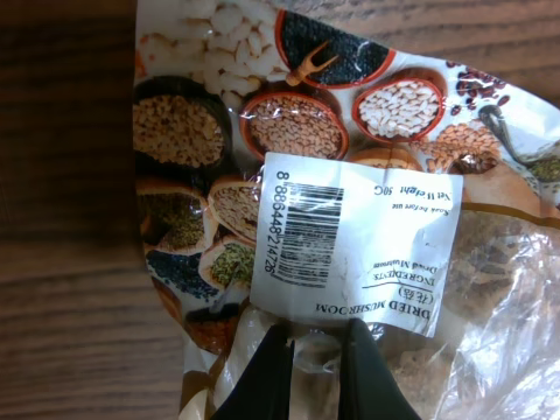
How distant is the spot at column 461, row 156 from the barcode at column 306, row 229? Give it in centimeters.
3.9
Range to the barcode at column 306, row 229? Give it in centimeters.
8.0
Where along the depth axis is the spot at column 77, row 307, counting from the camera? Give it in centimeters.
10.3
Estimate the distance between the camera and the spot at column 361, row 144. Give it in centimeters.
7.8
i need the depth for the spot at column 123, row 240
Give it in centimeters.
9.9
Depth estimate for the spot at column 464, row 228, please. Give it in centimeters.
8.5
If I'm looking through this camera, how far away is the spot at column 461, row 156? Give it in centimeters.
8.3
